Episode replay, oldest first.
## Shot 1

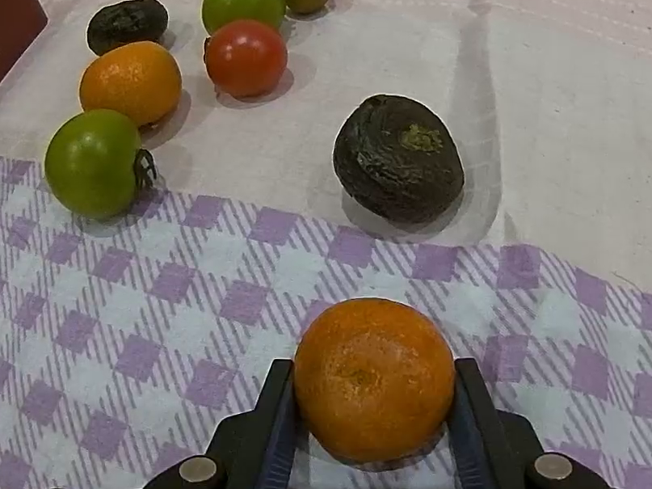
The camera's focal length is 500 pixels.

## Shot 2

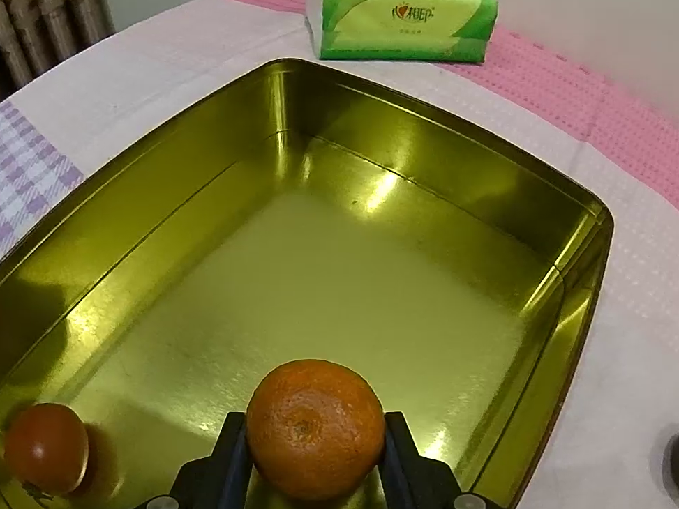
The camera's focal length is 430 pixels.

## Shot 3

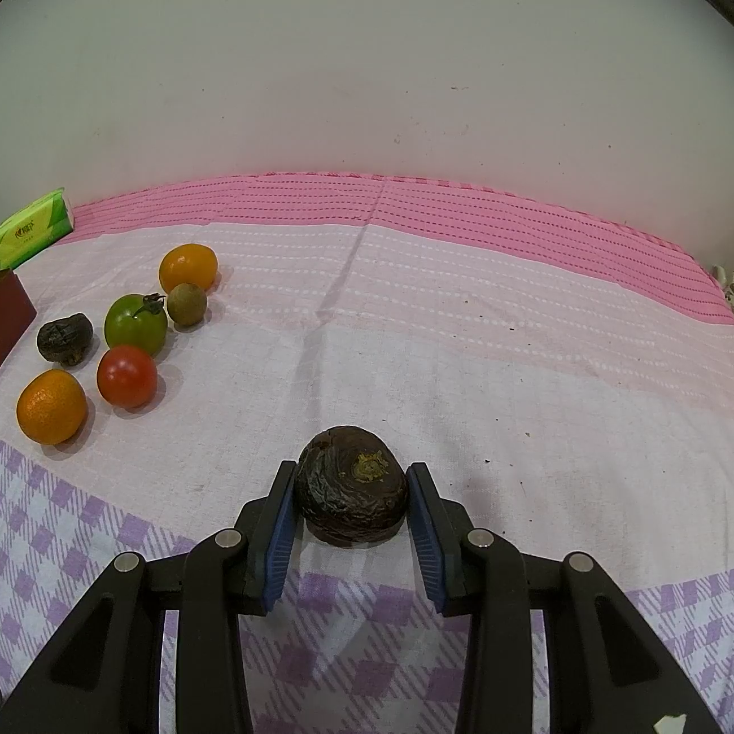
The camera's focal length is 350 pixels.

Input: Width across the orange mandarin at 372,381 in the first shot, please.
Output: 3.5 cm
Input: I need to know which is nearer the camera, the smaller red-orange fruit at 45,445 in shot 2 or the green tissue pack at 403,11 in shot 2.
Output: The smaller red-orange fruit
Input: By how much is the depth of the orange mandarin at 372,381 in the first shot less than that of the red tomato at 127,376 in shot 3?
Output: 3.4 cm
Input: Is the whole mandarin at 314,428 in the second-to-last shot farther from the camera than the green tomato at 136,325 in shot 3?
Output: No
